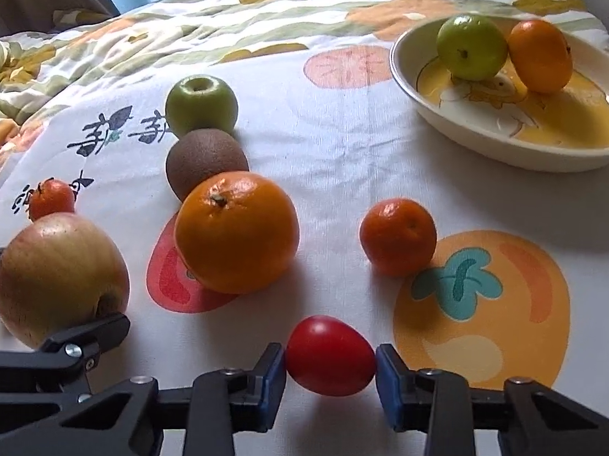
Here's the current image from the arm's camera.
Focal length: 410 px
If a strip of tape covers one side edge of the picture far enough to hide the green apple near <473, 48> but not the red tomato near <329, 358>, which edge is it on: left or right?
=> right
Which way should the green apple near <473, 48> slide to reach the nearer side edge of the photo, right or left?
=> right
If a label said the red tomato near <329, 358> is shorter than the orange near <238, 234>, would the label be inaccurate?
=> no
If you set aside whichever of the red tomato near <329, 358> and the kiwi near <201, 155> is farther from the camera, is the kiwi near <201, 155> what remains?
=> no
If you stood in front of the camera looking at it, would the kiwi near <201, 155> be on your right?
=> yes
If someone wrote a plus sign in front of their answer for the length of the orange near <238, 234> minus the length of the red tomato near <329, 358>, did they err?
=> no
